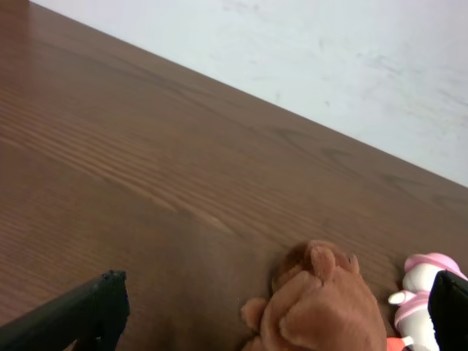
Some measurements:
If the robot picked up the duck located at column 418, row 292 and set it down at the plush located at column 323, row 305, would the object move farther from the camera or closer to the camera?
Closer.
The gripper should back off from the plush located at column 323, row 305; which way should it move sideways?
Left.
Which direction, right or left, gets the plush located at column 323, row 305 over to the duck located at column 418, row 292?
Right.
